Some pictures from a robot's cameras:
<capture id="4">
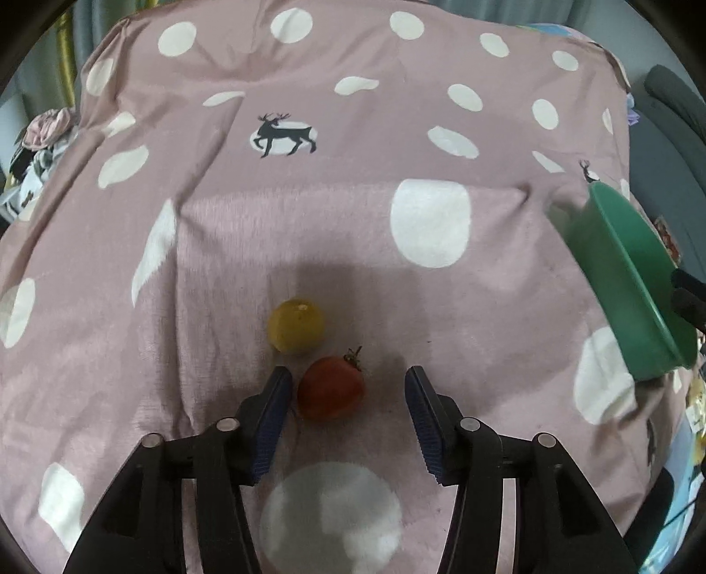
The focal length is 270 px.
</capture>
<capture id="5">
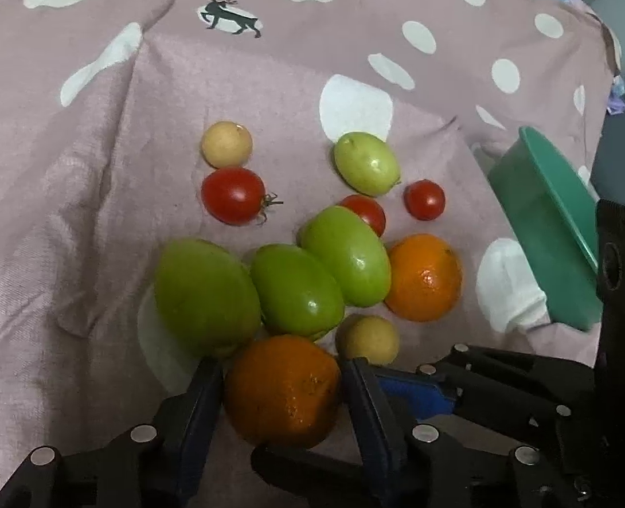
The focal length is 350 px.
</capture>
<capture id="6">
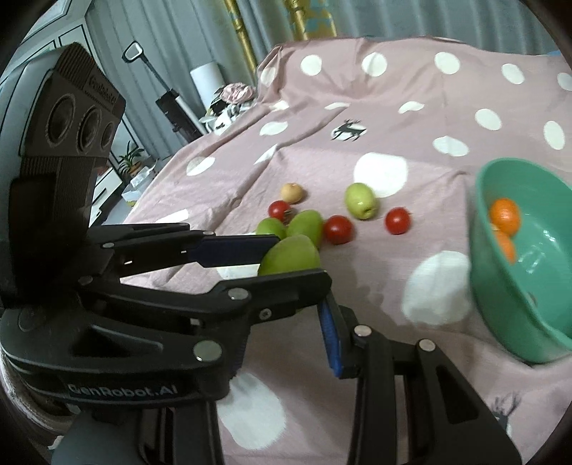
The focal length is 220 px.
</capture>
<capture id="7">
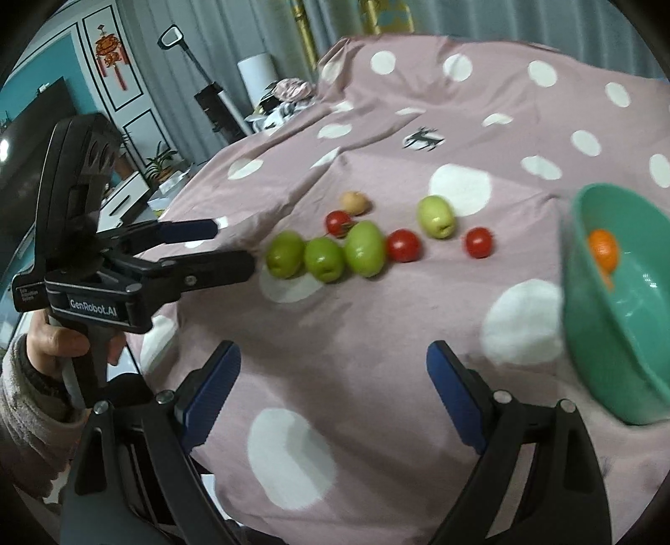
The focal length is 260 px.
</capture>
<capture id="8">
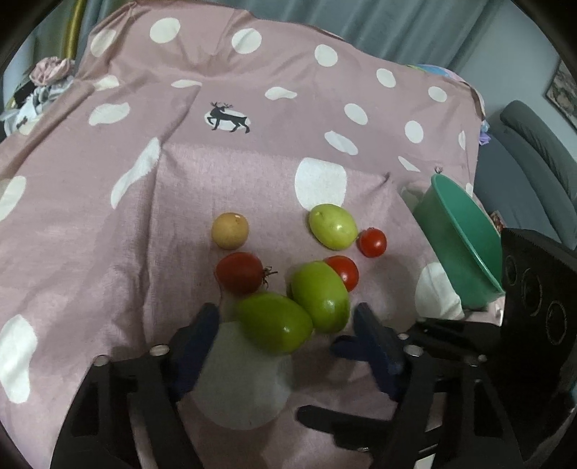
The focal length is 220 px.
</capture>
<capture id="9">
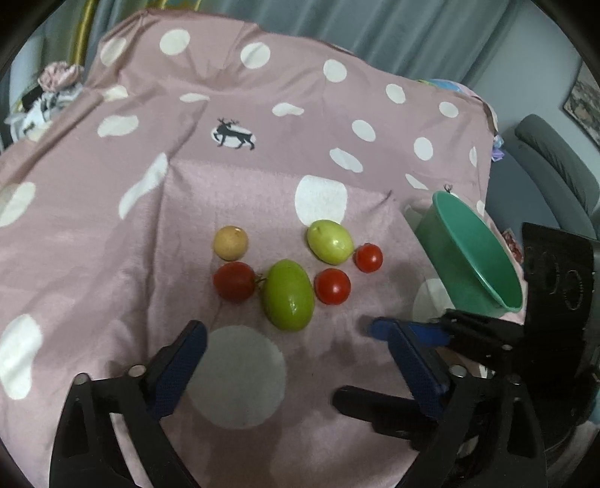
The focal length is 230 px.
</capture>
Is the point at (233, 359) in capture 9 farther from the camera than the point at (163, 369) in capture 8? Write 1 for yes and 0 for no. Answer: 1
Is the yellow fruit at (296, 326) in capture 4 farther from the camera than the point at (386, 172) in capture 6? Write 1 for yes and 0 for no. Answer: 0
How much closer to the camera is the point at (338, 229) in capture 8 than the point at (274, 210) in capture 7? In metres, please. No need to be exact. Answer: 0.08m
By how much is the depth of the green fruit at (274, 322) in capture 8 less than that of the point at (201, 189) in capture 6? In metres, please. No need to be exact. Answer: 0.26m
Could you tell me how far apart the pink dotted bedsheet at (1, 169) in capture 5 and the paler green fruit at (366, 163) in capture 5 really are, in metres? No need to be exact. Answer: 0.21m
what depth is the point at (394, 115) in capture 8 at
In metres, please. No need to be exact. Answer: 0.49m
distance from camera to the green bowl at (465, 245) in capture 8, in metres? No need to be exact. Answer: 0.17m
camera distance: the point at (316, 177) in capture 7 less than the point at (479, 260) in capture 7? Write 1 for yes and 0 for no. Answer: 0
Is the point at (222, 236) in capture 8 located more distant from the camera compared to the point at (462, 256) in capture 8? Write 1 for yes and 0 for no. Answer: 0
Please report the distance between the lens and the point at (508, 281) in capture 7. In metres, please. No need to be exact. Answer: 0.16m
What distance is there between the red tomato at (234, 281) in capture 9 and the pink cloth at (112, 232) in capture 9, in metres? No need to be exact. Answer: 0.12m
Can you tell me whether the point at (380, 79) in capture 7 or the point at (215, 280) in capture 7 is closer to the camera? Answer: the point at (215, 280) in capture 7
